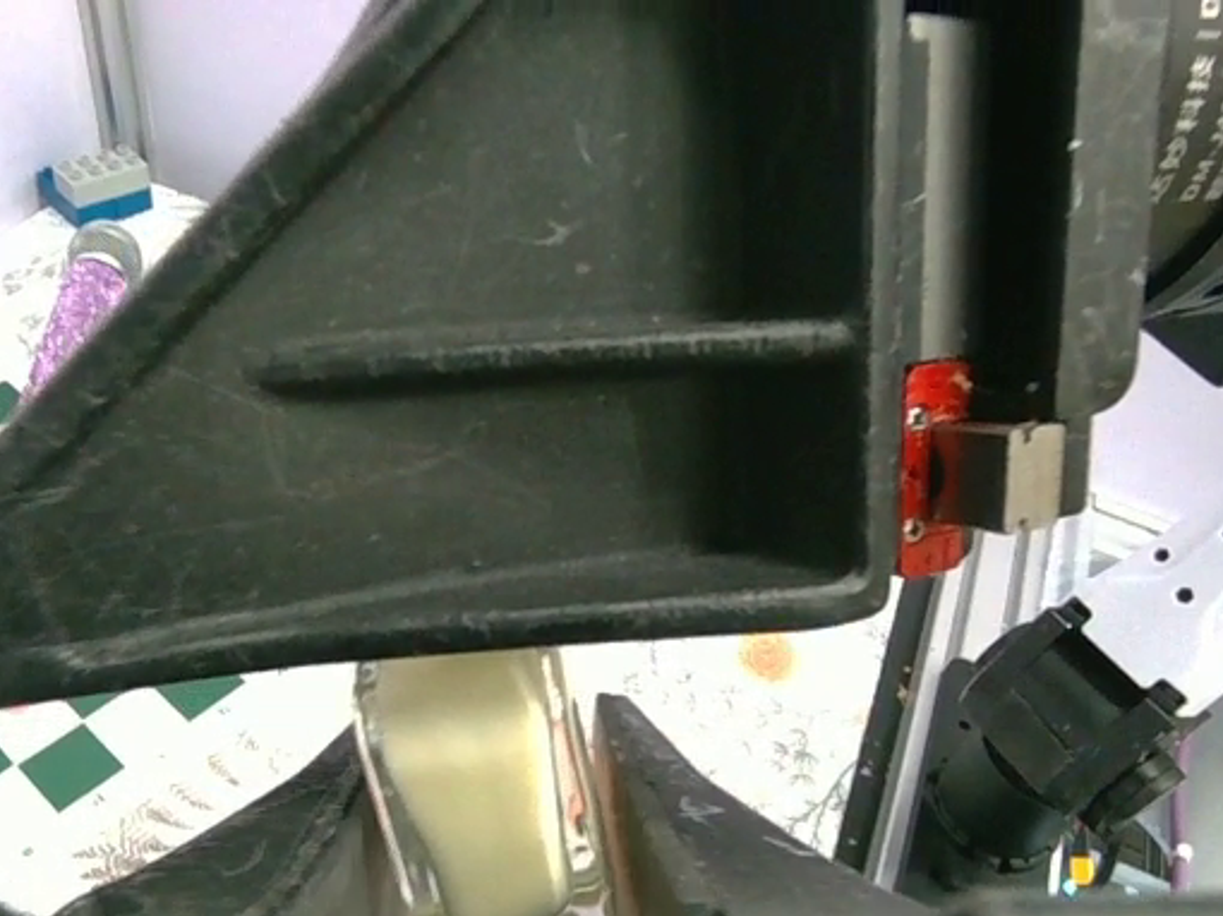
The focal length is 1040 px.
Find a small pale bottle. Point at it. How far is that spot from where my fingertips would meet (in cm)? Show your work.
Where the fingertips would meet: pixel (498, 716), depth ~ 14.9 cm
Small pale bottle: pixel (485, 818), depth ~ 10.1 cm
Ahead = object depth - fingertip depth = 10.1 - 14.9 = -4.8 cm
Right of the fingertips ~ -0.1 cm
Down from the fingertips ~ 0.4 cm
Straight-line distance = sqrt(ahead**2 + right**2 + down**2) = sqrt((-4.8)**2 + (-0.1)**2 + 0.4**2) = 4.8 cm
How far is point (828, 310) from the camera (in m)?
0.087
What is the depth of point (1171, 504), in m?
0.720
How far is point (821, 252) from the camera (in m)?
0.087
